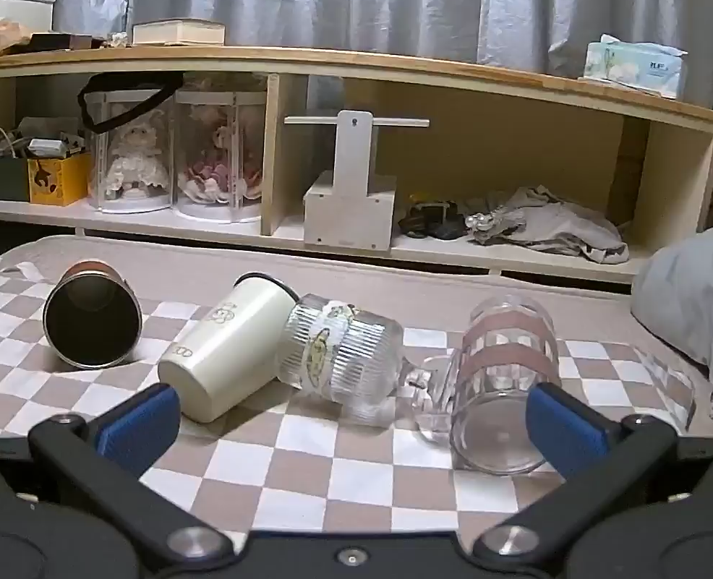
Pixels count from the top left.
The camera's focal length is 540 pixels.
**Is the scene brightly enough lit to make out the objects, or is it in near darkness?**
Bright enough to make out

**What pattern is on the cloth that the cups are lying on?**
A checkered pattern

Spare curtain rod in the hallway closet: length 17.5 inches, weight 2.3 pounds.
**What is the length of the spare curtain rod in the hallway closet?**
17.5 inches

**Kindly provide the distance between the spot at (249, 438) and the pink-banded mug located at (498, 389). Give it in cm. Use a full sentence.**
The pink-banded mug located at (498, 389) lies at a distance from the spot at (249, 438) of about 17.5 cm.

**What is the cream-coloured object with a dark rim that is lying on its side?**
It is a cup or tumbler.

